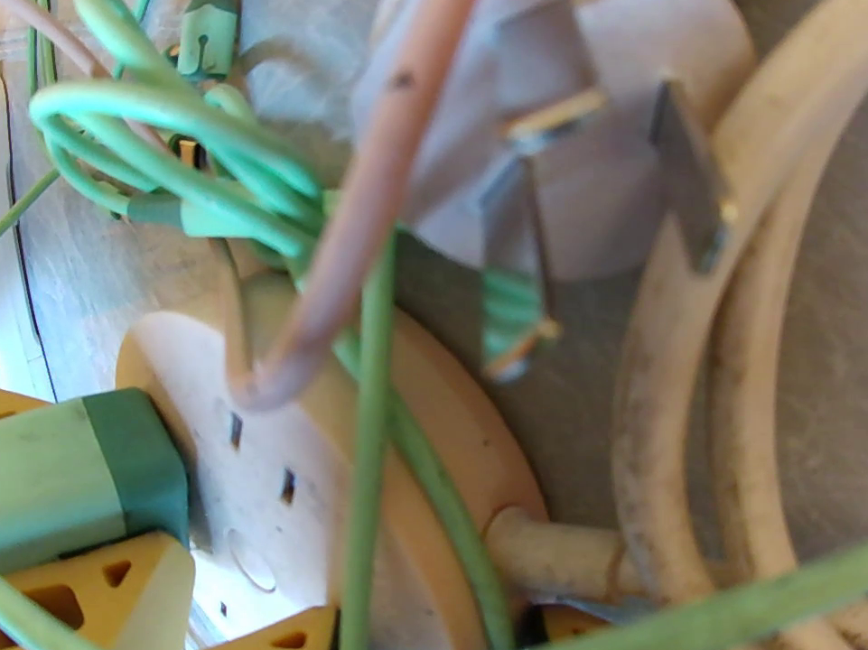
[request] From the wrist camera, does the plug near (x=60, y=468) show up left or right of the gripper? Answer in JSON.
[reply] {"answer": "left"}
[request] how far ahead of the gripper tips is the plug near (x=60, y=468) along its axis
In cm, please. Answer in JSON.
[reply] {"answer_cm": 0.7}
